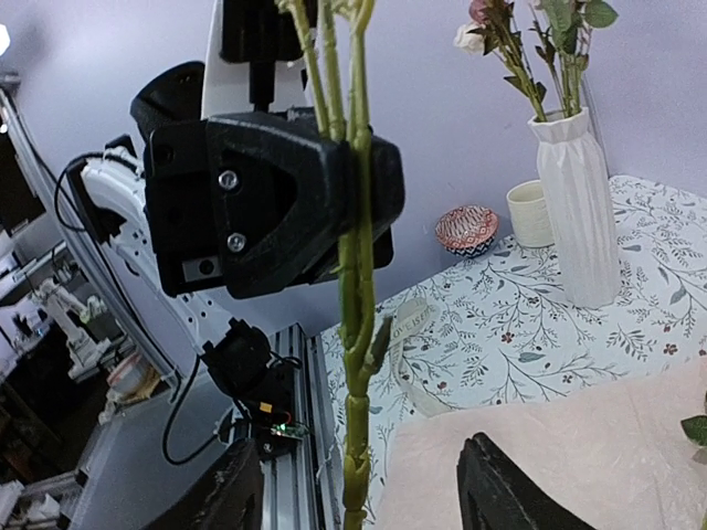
> right or left: which way should the pink wrapping paper seen at (608, 449) be moved, in this photo, to come into line with the gripper?
A: right
B: left
B
> Would you say the white vase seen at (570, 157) sits to the right of the claw?
A: Yes
B: No
A
> To reach the pink wrapping paper seen at (608, 449), which vertical direction in the picture must the white vase travel?
A: down
B: up
A
